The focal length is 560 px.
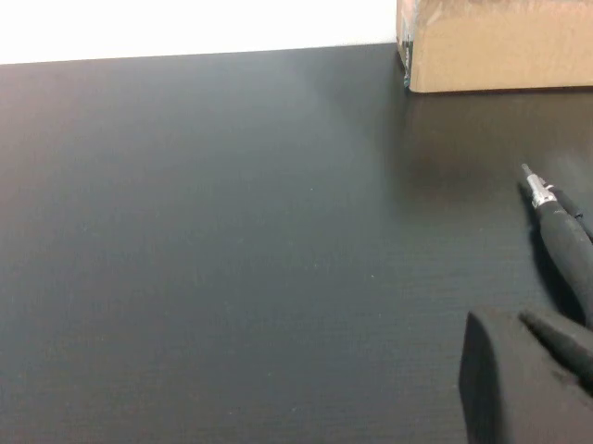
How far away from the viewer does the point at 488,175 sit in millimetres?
399

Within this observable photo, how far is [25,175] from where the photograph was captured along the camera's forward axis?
0.435 meters

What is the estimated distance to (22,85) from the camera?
55.5 cm

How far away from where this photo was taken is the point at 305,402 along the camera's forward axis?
0.272m

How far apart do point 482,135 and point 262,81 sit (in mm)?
210

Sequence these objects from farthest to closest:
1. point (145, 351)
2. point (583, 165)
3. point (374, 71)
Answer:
1. point (374, 71)
2. point (583, 165)
3. point (145, 351)

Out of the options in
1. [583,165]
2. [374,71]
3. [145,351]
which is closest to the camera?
[145,351]

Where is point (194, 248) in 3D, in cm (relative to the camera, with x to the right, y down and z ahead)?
(-6.3, 0.9, 35.9)

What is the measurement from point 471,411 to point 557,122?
1.308 ft

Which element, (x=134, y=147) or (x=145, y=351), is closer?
(x=145, y=351)

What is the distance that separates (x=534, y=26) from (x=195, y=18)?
1.048 ft

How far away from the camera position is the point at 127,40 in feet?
1.932

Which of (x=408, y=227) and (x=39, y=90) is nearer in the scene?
(x=408, y=227)

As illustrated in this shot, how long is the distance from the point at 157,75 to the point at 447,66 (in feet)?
0.904

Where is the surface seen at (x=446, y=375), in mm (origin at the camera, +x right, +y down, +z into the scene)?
(75, 70, 279)

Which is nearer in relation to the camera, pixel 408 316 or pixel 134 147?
pixel 408 316

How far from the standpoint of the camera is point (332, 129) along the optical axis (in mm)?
459

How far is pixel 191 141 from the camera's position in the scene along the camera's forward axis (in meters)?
0.458

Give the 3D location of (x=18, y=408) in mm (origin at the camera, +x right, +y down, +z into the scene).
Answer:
(-136, 86, 280)

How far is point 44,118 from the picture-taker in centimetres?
50.1

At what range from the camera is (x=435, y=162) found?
415 millimetres

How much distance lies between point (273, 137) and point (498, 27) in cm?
19.3

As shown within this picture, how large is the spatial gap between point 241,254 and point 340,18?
32.0 centimetres
